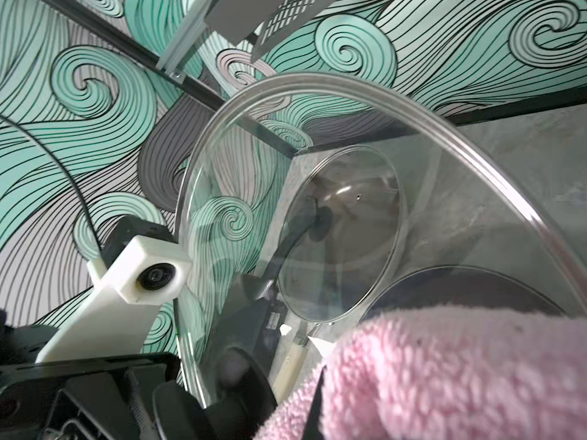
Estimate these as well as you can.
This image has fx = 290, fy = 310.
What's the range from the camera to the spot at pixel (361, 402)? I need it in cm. about 6.4 cm
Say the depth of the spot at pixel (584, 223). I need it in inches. about 11.5 in
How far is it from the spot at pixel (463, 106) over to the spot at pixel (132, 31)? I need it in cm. about 71.7 cm
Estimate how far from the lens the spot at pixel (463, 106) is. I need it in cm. about 47.5 cm
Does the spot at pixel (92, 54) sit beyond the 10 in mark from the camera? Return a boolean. true
